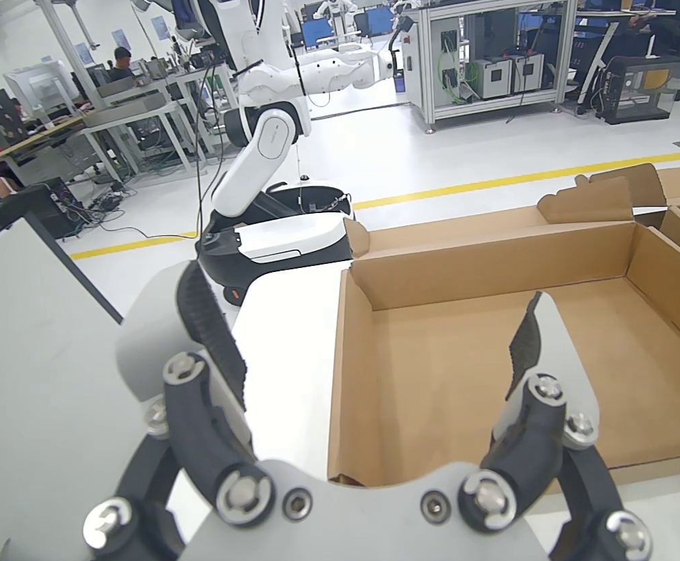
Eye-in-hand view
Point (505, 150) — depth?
about 2189mm
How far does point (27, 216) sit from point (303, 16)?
about 5520mm
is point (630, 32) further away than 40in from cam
yes
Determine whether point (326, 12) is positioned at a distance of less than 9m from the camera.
yes
